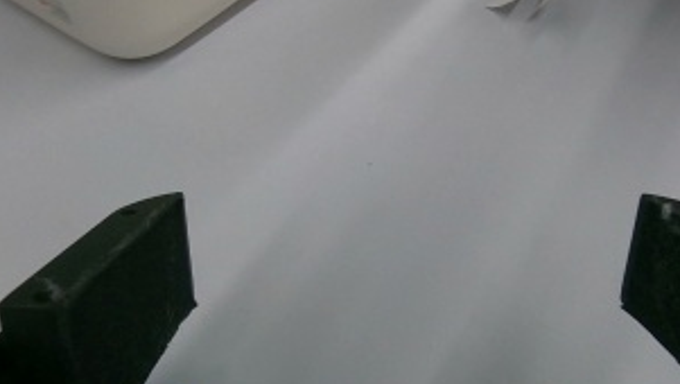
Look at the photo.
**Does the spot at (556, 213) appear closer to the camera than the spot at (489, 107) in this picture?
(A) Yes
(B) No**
A

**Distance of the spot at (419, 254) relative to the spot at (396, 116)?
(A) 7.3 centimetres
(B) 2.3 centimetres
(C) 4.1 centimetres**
A

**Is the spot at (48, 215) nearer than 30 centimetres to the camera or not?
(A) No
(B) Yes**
B

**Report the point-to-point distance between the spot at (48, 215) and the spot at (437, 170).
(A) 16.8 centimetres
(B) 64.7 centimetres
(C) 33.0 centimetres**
A

